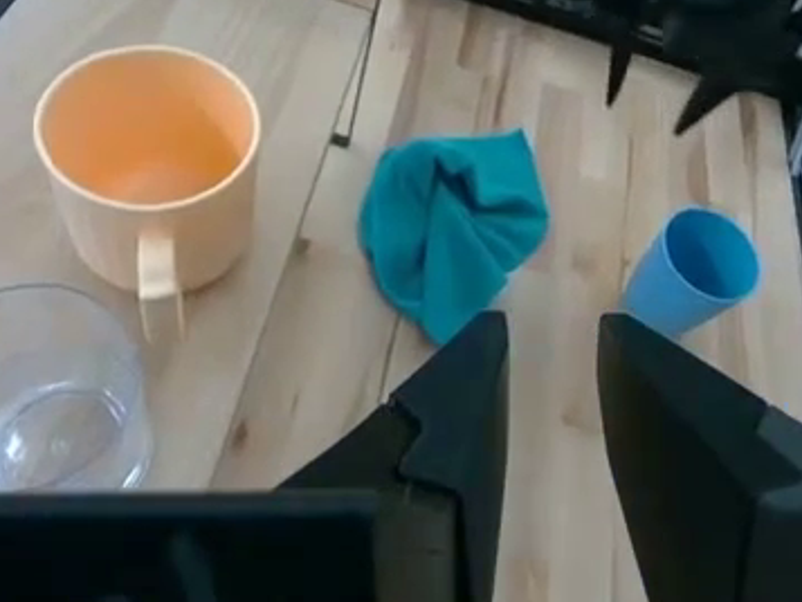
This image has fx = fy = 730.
(1) Where in the image do you see the orange mug, and how far from the camera (in m)?
Solution: (149, 160), 0.375 metres
